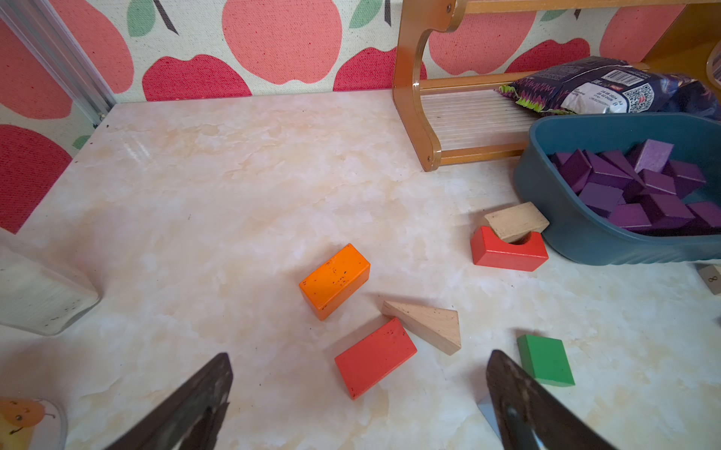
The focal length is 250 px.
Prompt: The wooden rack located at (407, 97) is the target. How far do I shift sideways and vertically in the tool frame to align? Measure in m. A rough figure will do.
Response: Right 0.07 m / up 0.07 m.

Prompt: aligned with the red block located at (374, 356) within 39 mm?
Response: Nope.

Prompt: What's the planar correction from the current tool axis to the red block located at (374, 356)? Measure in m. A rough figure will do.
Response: Right 0.01 m / down 0.09 m.

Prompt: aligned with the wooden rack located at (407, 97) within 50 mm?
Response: Nope.

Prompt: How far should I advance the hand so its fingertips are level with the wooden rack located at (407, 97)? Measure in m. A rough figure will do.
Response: 0.34 m.

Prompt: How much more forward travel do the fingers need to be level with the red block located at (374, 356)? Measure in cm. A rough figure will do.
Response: 7 cm.

